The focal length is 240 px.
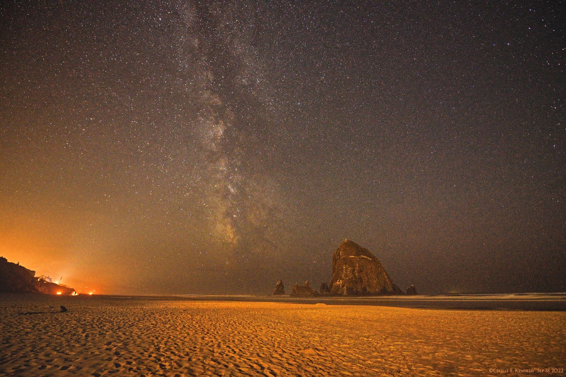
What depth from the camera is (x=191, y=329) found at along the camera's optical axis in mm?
12750

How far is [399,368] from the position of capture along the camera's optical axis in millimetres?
7121

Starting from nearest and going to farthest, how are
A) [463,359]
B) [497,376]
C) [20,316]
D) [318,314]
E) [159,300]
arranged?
[497,376]
[463,359]
[20,316]
[318,314]
[159,300]

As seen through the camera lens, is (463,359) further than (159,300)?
No

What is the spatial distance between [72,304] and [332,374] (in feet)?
103

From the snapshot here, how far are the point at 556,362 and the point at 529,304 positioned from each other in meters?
34.4

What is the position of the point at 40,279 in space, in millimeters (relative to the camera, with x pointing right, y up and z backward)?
(-54564, -20535, -54875)

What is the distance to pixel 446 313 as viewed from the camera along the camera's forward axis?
851 inches

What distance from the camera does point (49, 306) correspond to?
22266 mm

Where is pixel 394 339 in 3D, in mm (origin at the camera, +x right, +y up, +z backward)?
(5022, -6799, -11008)

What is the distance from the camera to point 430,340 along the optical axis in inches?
423

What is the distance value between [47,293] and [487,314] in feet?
229

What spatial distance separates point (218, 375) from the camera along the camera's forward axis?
240 inches

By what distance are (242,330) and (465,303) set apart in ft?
131

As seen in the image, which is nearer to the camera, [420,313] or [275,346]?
[275,346]

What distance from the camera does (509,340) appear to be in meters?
10.8

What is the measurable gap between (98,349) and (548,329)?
68.9 ft

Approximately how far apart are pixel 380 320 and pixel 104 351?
53.3 ft

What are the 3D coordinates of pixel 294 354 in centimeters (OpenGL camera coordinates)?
(39, -565, -829)

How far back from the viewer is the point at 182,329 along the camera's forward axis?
12.4 m

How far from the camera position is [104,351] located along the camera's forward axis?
25.5 feet

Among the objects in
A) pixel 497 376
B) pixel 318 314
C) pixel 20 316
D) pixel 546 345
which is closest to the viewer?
pixel 497 376

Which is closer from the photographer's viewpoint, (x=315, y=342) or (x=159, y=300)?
(x=315, y=342)
